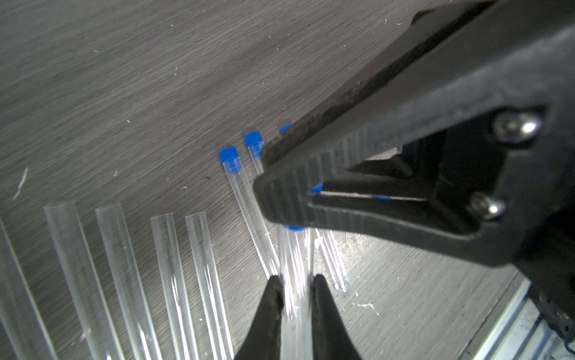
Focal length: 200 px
est. distance the surface at x=69, y=72 to the surface at x=210, y=267: 8 inches
the surface at x=63, y=305 distance from lens: 6 inches
lens-to-surface at x=69, y=72 distance: 7 inches
viewer distance to the surface at x=210, y=267: 7 inches
